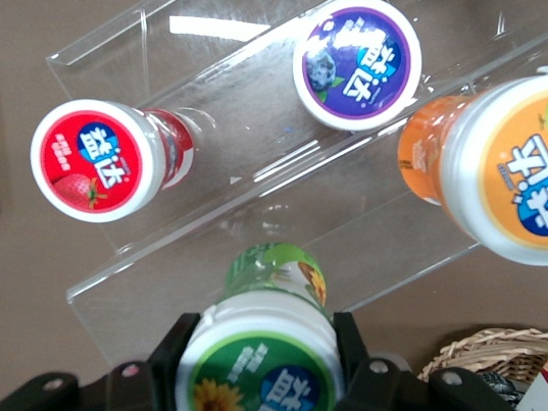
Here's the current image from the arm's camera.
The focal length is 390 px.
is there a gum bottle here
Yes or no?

yes

